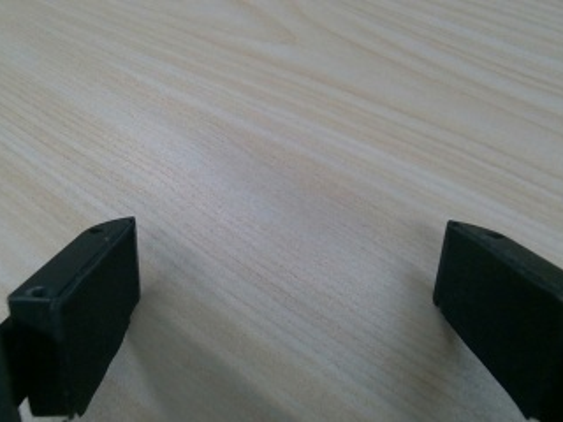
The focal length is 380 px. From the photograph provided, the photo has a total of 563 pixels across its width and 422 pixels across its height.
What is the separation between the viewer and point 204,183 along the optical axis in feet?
0.394

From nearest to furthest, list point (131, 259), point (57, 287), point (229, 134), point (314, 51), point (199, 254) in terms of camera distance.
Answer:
point (57, 287) → point (131, 259) → point (199, 254) → point (229, 134) → point (314, 51)

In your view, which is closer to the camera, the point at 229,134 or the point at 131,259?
the point at 131,259

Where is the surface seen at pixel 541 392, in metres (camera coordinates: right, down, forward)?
(0.043, 0.031, 0.068)

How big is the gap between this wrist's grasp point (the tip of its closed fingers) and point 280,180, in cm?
2.1

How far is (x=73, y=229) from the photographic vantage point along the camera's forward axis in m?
0.109

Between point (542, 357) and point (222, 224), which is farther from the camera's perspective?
point (222, 224)

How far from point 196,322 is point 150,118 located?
0.240 ft

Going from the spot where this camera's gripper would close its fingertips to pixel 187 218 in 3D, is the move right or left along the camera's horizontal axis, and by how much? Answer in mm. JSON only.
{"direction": "left", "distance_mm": 28}

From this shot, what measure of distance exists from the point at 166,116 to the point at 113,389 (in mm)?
88

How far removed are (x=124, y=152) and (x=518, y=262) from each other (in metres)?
0.112

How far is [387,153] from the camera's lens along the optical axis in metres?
0.131

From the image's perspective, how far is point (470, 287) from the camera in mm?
83

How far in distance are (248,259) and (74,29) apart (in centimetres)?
12.5

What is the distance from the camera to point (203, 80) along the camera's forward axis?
0.141m

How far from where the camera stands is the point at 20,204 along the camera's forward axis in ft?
0.366

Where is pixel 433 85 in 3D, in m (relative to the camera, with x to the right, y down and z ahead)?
(0.056, -0.047, 0.148)

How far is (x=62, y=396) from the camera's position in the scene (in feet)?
0.195

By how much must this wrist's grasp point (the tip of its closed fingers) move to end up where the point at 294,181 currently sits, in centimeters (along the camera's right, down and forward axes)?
(0.5, -1.8, 1.0)

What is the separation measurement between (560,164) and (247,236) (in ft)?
0.349

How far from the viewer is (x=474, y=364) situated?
101 millimetres

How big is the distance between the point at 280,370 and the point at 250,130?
0.252 feet

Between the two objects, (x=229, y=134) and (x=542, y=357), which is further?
(x=229, y=134)

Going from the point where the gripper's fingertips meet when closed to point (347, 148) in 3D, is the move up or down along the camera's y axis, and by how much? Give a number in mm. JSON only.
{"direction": "up", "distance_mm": 30}

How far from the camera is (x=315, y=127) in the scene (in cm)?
13.4

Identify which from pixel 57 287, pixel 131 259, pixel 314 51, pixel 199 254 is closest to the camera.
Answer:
pixel 57 287

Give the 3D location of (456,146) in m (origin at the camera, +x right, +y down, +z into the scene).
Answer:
(0.059, -0.022, 0.134)
